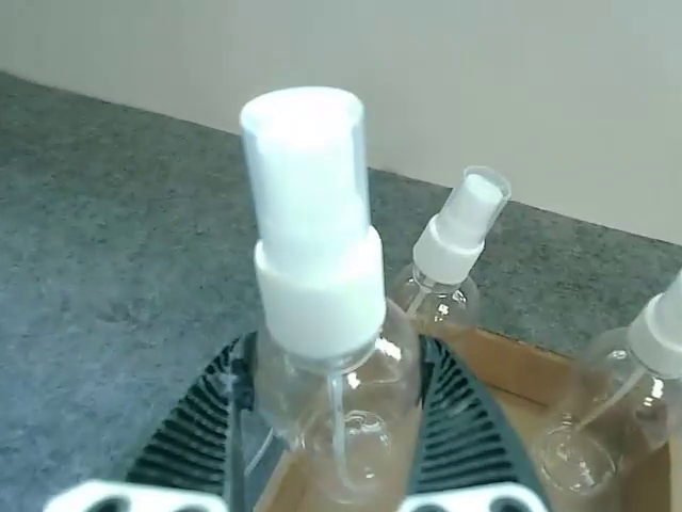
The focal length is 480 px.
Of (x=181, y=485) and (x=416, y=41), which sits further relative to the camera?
(x=416, y=41)

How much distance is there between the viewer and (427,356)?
108 millimetres

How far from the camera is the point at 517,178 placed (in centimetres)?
35.4

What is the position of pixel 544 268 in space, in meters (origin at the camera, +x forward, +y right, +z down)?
(0.320, 0.126, 0.008)

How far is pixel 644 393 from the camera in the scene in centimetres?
16.7

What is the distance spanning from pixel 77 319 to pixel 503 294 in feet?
0.875

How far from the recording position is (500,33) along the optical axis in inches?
11.65

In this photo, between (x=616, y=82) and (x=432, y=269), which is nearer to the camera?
(x=432, y=269)

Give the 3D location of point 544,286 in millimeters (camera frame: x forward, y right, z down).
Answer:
(311, 123, 19)

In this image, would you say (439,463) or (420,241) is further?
(420,241)

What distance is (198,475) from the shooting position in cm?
8.1

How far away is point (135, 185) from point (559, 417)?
340 millimetres

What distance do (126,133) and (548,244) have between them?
0.366 meters

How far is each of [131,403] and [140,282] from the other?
87mm

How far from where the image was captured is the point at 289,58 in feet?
1.197

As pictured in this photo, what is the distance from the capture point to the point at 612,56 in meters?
0.280

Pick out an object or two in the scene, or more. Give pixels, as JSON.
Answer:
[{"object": "clear bottle", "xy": [319, 309]}]

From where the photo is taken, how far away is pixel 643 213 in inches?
13.08
